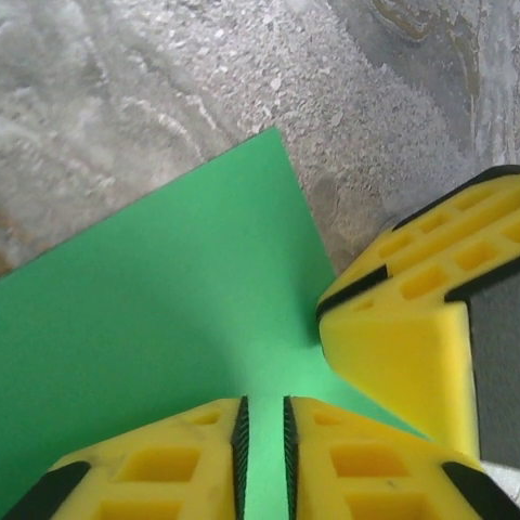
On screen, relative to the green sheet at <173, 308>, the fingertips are lower.
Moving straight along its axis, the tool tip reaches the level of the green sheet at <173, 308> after 0.7 centimetres.
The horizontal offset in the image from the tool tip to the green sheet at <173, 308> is 1.9 centimetres left.
